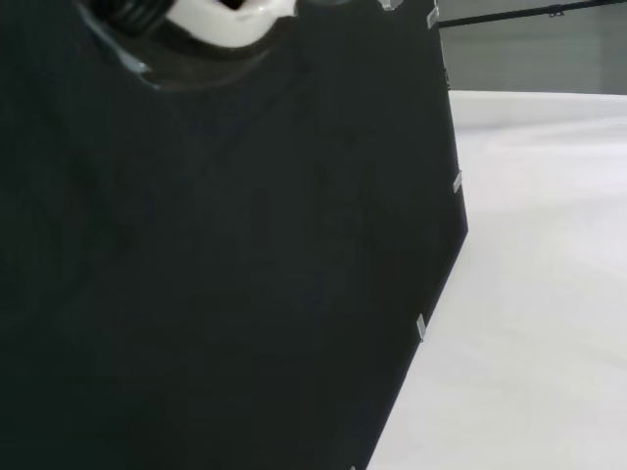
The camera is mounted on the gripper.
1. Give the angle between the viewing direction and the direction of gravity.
Approx. 60 deg
